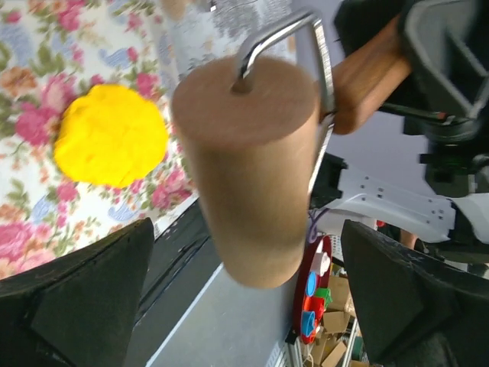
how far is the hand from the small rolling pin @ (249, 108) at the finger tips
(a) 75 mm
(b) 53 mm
a
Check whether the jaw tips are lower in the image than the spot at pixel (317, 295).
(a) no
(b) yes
a
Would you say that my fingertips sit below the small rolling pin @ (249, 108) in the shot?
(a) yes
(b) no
a
